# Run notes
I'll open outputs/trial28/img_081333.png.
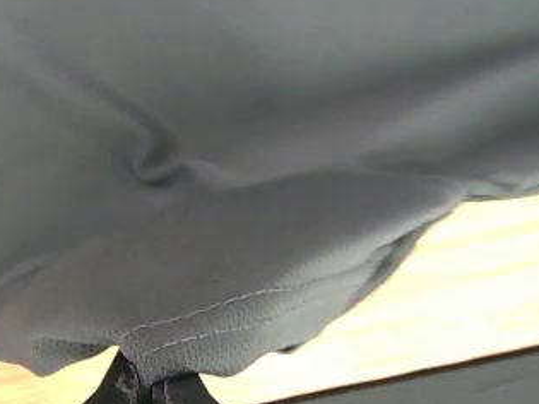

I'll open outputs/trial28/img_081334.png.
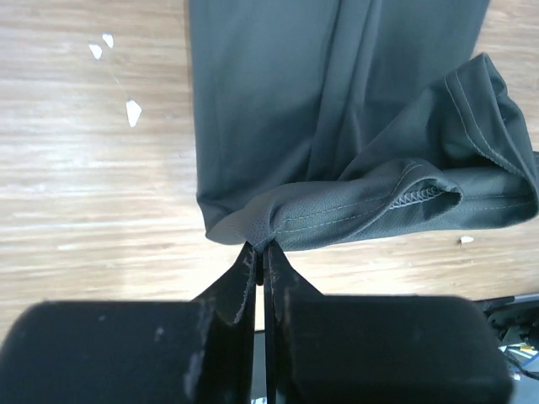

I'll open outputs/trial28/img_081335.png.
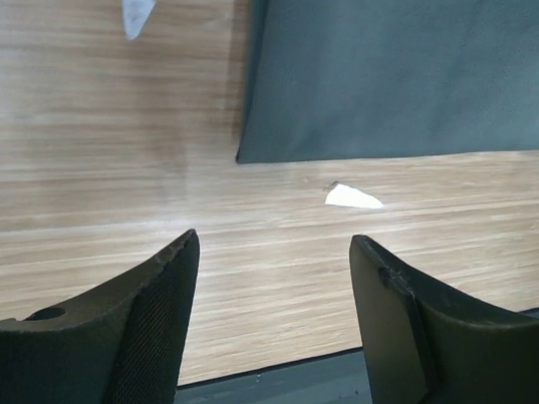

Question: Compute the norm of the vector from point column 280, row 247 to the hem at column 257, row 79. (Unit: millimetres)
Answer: The Euclidean distance from point column 280, row 247 to the hem at column 257, row 79 measures 90 millimeters.

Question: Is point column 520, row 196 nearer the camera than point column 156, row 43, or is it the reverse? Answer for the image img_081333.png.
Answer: Comparing how far point column 520, row 196 and point column 156, row 43 are from the camera, the nearer is point column 156, row 43.

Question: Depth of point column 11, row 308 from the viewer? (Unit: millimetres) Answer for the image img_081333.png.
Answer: The estimated depth of point column 11, row 308 from the camera is 265 millimeters.

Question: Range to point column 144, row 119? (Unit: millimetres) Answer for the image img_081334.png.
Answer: Point column 144, row 119 appears at a camera distance of 226 millimeters.

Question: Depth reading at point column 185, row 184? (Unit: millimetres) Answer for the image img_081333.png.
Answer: In camera coordinates, point column 185, row 184 has a depth of 277 millimeters.

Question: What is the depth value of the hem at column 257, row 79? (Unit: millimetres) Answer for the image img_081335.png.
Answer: The picture puts the hem at column 257, row 79 at a depth of 141 millimeters.

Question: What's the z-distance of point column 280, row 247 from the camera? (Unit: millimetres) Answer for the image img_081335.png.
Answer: The picture puts point column 280, row 247 at a depth of 200 millimeters.

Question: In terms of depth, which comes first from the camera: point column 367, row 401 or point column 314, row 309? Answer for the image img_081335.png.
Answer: In the depth comparison of point column 367, row 401 and point column 314, row 309, the closer one is point column 314, row 309.

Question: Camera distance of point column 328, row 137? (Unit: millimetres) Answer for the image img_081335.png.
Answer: Point column 328, row 137 is at a depth of 165 millimeters.

